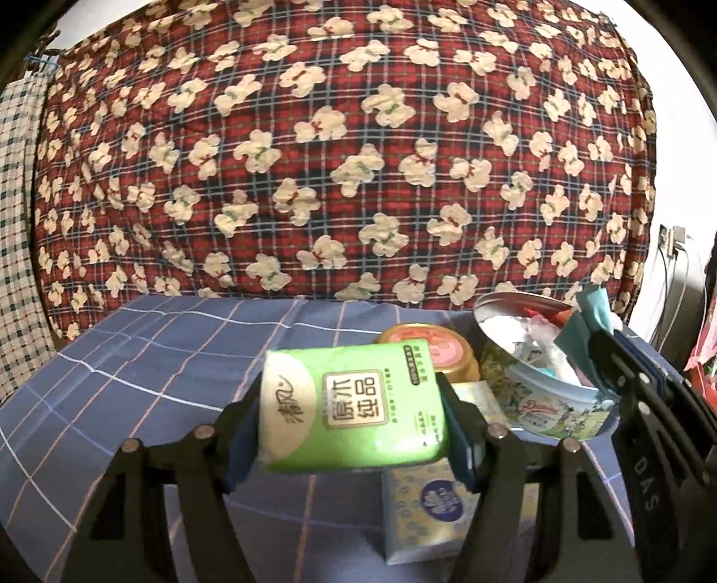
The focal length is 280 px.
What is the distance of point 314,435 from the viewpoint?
0.085m

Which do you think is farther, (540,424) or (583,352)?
(540,424)

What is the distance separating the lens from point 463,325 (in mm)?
420

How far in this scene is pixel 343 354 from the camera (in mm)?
107

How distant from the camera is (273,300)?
1.536 ft

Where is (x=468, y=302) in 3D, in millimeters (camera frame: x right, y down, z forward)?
(222, -7, 487)

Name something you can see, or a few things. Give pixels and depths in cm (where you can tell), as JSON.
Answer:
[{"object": "pink lid", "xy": [432, 352]}, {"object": "small pale tissue packet", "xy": [424, 515], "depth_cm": 10.5}, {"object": "blue checked cloth", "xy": [134, 358], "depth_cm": 28.1}, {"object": "round tin", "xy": [556, 414], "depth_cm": 18.8}, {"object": "green tissue pack", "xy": [353, 411], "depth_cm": 9.0}]

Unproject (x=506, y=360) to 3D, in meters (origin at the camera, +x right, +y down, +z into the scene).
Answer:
(0.149, 0.051, 0.229)

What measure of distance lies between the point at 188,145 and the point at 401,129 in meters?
0.350

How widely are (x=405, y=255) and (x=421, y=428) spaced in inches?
15.00

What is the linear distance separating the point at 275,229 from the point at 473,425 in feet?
1.332

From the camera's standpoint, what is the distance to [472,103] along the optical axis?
0.314 meters

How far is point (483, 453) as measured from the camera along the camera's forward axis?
0.221ft

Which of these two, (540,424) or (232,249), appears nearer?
(540,424)

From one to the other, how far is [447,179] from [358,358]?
1.260 feet

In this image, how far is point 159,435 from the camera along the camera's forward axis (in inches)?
7.36

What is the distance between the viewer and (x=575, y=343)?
0.125 m

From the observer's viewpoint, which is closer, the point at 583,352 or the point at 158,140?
the point at 583,352
